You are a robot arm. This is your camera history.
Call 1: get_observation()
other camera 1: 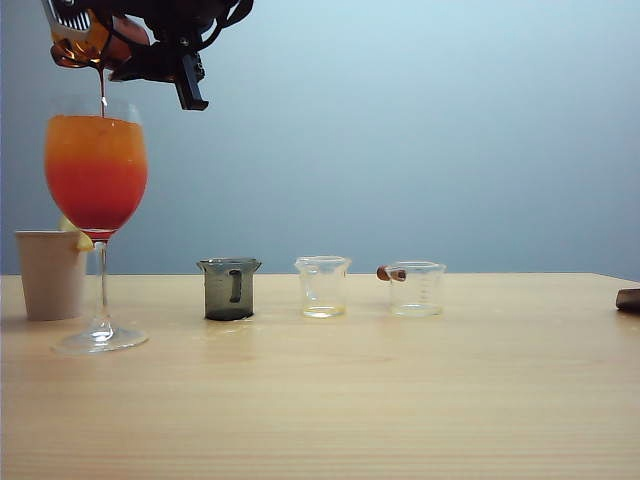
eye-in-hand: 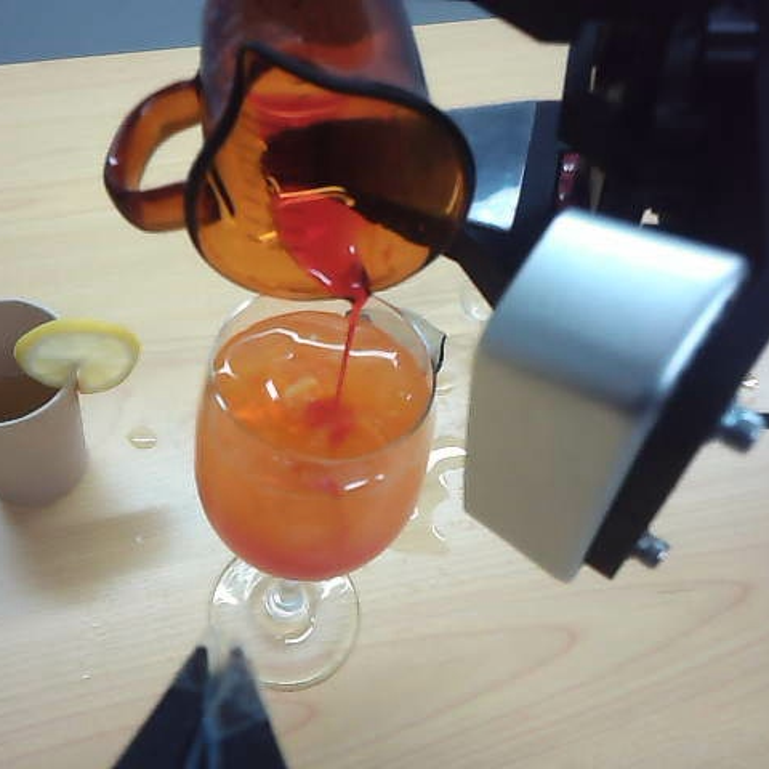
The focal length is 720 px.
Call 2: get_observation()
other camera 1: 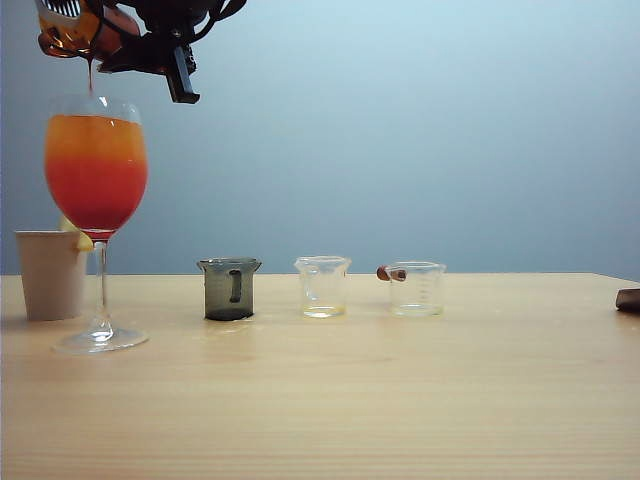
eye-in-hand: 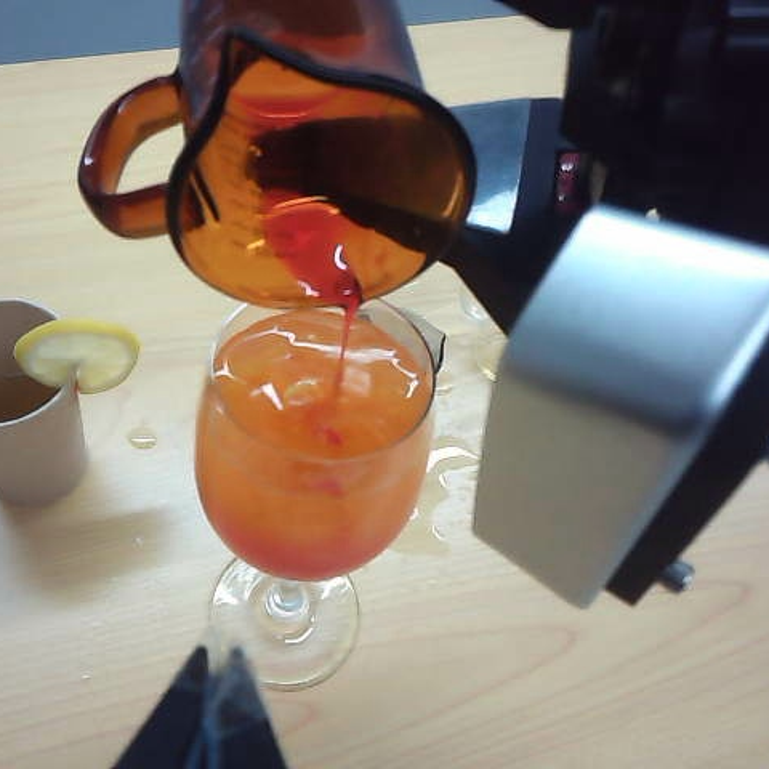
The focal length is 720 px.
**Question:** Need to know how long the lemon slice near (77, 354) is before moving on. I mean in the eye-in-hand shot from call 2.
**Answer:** 5.2 centimetres

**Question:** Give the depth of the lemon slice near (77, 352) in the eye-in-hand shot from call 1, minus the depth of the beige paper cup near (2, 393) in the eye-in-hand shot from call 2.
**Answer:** -6.2 centimetres

